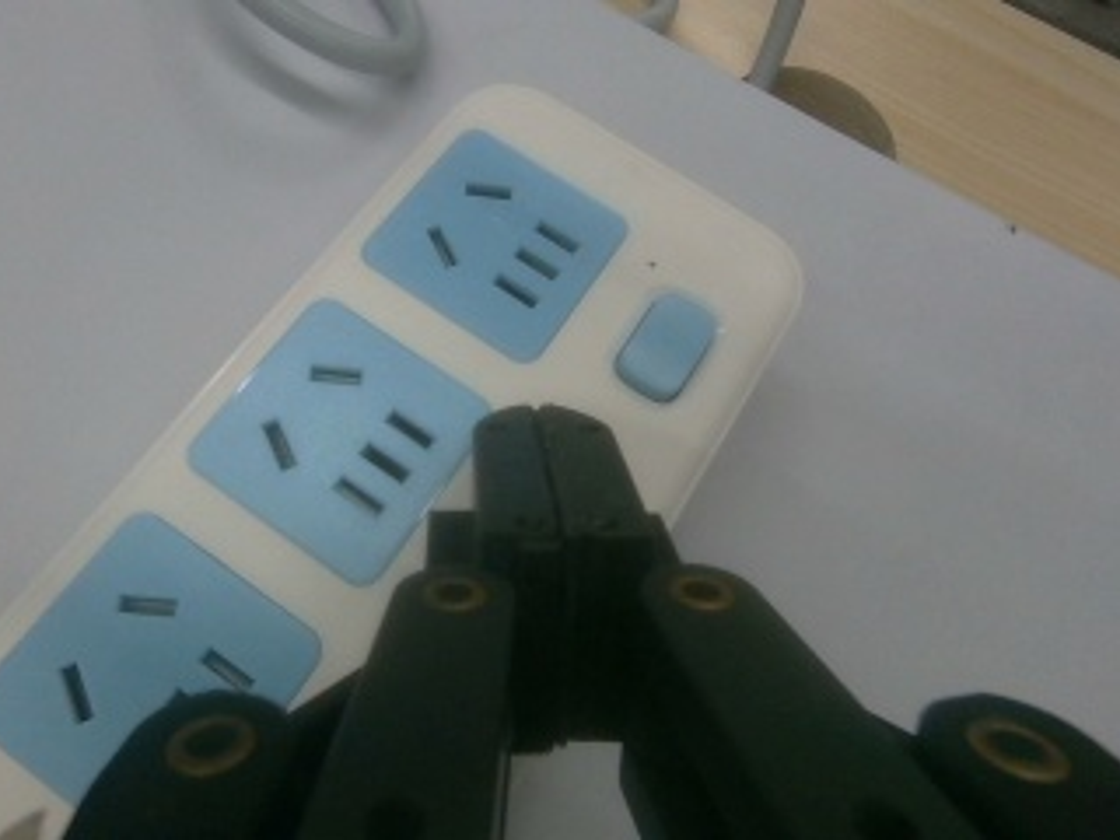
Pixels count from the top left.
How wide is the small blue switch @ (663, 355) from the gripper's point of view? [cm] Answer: approx. 1.2cm
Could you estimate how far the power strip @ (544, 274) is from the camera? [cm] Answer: approx. 12.6cm
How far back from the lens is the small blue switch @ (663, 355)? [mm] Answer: approx. 122mm
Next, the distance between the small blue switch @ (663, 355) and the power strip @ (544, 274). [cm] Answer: approx. 2.4cm
